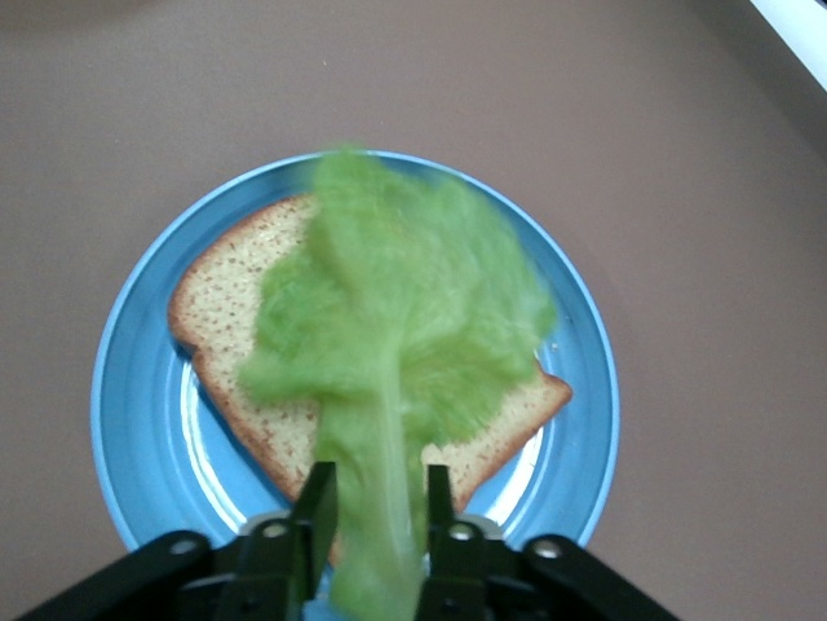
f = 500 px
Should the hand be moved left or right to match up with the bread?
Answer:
Left.
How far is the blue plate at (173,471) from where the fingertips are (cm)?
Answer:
7.5 cm.
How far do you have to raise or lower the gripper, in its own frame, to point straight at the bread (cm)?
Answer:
5.9 cm up.
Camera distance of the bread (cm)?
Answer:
19.0 cm.
